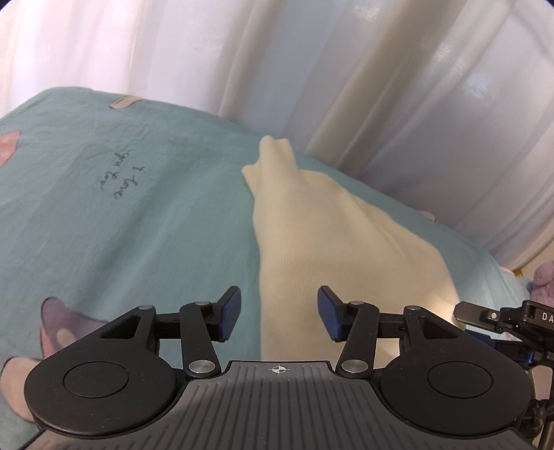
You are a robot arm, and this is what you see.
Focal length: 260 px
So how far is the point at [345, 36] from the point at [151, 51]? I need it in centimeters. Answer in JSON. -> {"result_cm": 32.7}
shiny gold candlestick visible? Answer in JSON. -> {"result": false}
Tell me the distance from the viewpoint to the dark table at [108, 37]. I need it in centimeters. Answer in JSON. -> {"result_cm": null}
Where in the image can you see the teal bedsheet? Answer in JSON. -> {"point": [139, 214]}
